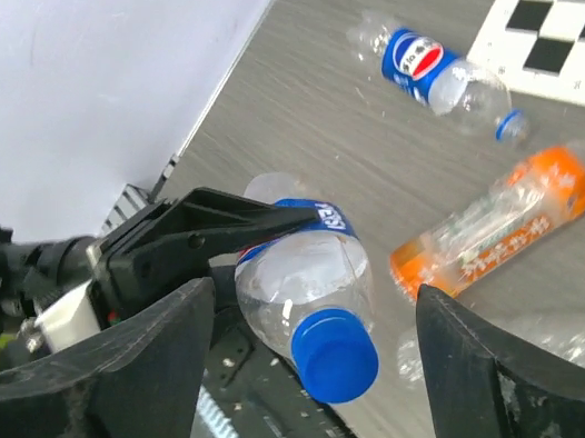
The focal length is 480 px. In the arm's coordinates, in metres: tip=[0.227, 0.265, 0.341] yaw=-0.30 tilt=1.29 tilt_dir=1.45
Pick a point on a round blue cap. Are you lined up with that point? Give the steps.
Round blue cap: pixel (330, 345)
Going straight down, the gripper lands at: (521, 371)
Offset right in the picture ≈ -0.010 m
Offset up in the picture ≈ -0.012 m, ignoring height (the point only appears above the landing spot because of the viewpoint)
Picture right, in the arm's axes = (cos(yaw), sin(yaw)) = (cos(-0.30), sin(-0.30)) = (0.955, -0.296)
Picture up, in the arm's axes = (-sin(yaw), cos(yaw)) = (0.296, 0.955)
Move = offset right · picture right + offset up · picture up = -0.010 · (0.955, -0.296) + (-0.012) · (0.296, 0.955) = (-0.013, -0.009) m
New position = tip + move = (0.227, 0.265) + (-0.013, -0.009) = (0.214, 0.256) m
Distance to move = √((-0.013)² + (-0.009)²) = 0.016 m
Lined up (within 0.02 m)? 0.016 < 0.02, so yes
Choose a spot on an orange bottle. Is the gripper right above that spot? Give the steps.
Orange bottle: pixel (546, 192)
Going straight down, the gripper lands at: (521, 371)
Offset right in the picture ≈ 0.049 m
Offset up in the picture ≈ 0.126 m
Picture right, in the arm's axes = (cos(yaw), sin(yaw)) = (cos(-0.30), sin(-0.30)) = (0.955, -0.296)
Picture up, in the arm's axes = (-sin(yaw), cos(yaw)) = (0.296, 0.955)
Move = offset right · picture right + offset up · picture up = 0.049 · (0.955, -0.296) + 0.126 · (0.296, 0.955) = (0.084, 0.106) m
New position = tip + move = (0.227, 0.265) + (0.084, 0.106) = (0.311, 0.371) m
Distance to move = √(0.084² + 0.106²) = 0.135 m
Lined up (within 0.02 m)? 0.135 ≥ 0.02, so no
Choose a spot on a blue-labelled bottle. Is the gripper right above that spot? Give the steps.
Blue-labelled bottle: pixel (445, 81)
Going straight down, the gripper lands at: (521, 371)
Offset right in the picture ≈ -0.020 m
Offset up in the picture ≈ 0.260 m
Picture right, in the arm's axes = (cos(yaw), sin(yaw)) = (cos(-0.30), sin(-0.30)) = (0.955, -0.296)
Picture up, in the arm's axes = (-sin(yaw), cos(yaw)) = (0.296, 0.955)
Move = offset right · picture right + offset up · picture up = -0.020 · (0.955, -0.296) + 0.260 · (0.296, 0.955) = (0.058, 0.254) m
New position = tip + move = (0.227, 0.265) + (0.058, 0.254) = (0.285, 0.519) m
Distance to move = √(0.058² + 0.254²) = 0.261 m
Lined up (within 0.02 m)? 0.261 ≥ 0.02, so no
